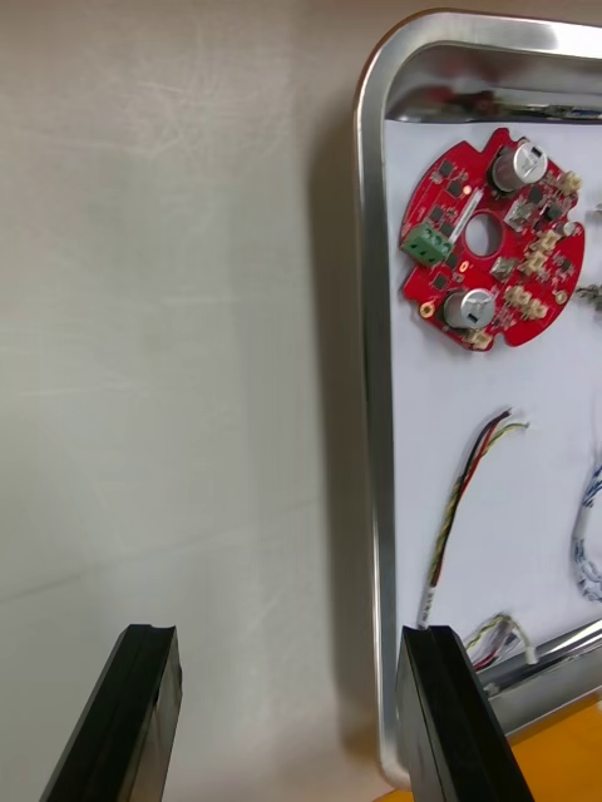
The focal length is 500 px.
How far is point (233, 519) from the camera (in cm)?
20.9
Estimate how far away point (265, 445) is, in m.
0.208
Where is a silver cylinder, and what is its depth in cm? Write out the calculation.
Position in the image: (473, 307)
Edge pixels: (444, 308), (494, 308)
Size in the image = 494 − 444 = 50 px
True size ≈ 2.0 cm
Distance from the camera = focal length × true size / size in the image = 500 × 2.0 / 50 = 20.0 cm
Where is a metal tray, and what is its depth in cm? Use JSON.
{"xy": [452, 68], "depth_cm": 17.6}
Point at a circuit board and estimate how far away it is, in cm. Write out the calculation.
Position in the image: (536, 260)
Edge pixels: (437, 327), (549, 159)
Size in the image = √((549 − 437)² + (327 − 159)²) = 202 px
True size ≈ 8.1 cm
Distance from the camera = focal length × true size / size in the image = 500 × 8.1 / 202 = 20.0 cm
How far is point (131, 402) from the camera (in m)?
0.181
